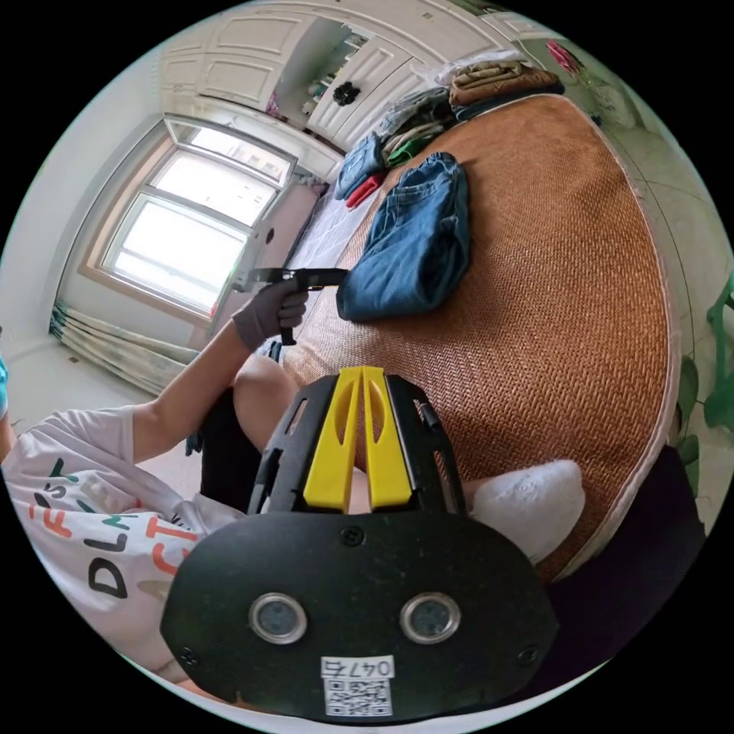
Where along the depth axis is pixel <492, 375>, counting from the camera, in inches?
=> It's 6.2 inches away.
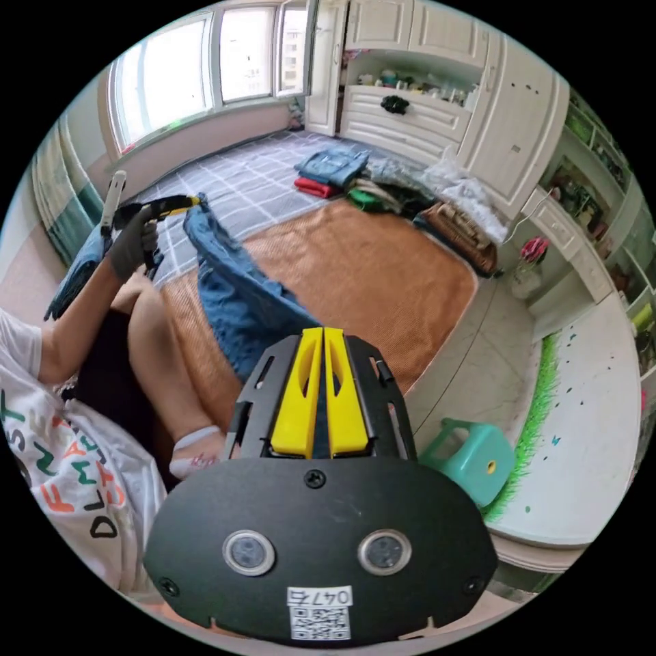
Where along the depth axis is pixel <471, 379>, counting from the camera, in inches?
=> It's 38.8 inches away.
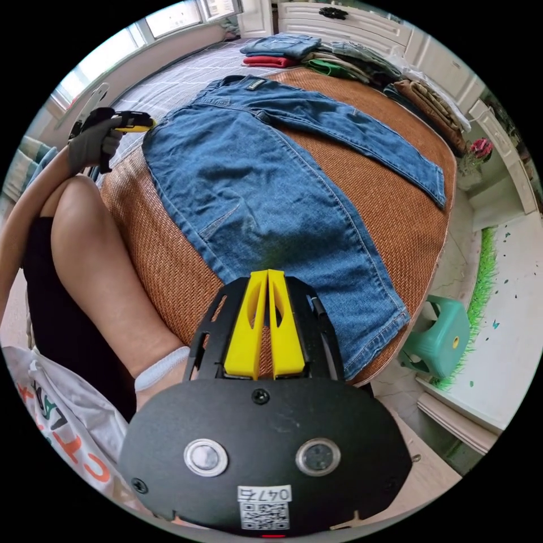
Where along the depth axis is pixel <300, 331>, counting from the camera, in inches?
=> It's 3.0 inches away.
